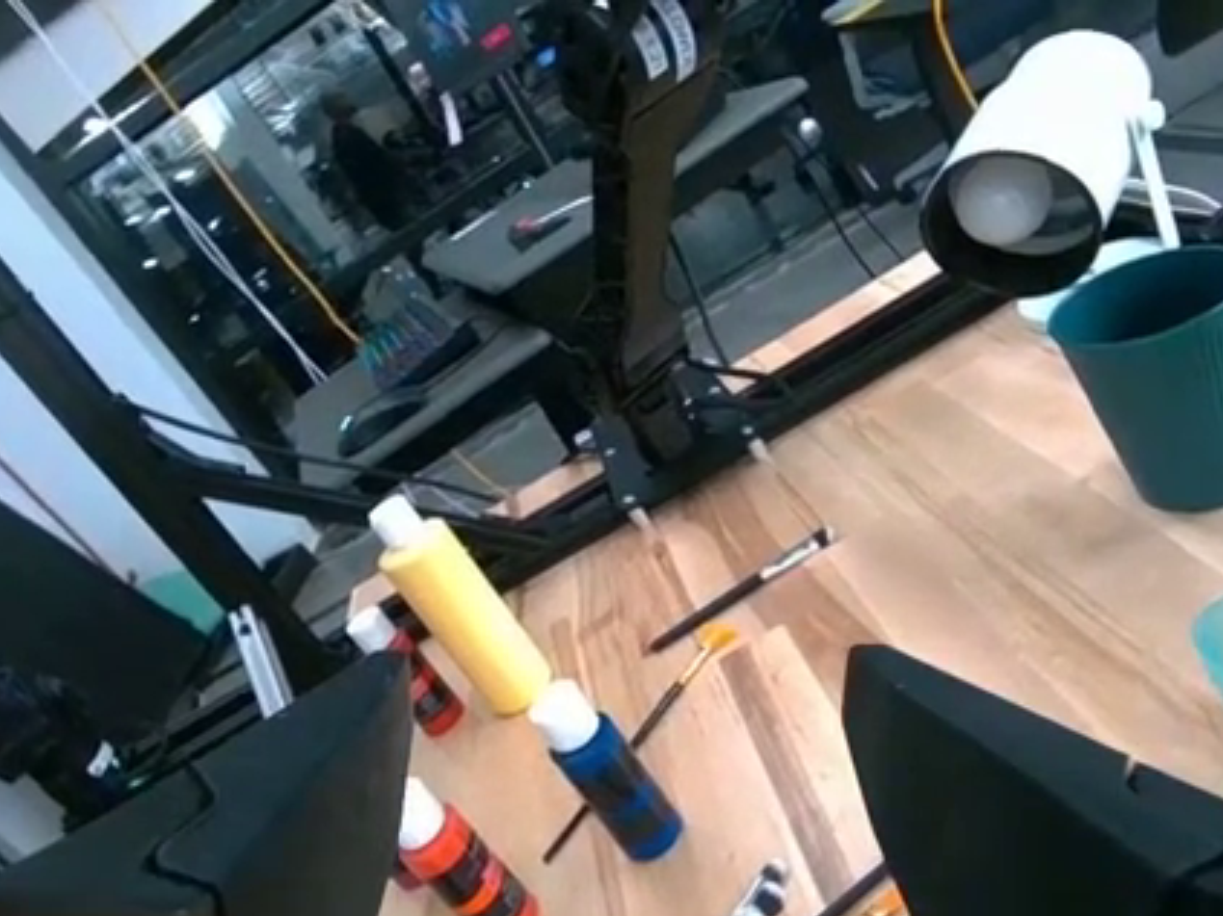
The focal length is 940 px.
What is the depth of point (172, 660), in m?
3.18
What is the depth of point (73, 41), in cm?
333.8
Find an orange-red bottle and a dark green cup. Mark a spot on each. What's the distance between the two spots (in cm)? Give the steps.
Orange-red bottle: pixel (443, 850), depth: about 43.8 cm
Dark green cup: pixel (1169, 362), depth: about 40.0 cm
Gap across the image: about 38.8 cm
Depth gap = 43.8 - 40.0 = 3.8 cm
Distance = sqrt(gap across the image^2 + depth gap^2) = sqrt(38.8^2 + 3.8^2) = 39.0 cm
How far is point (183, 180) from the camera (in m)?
3.50
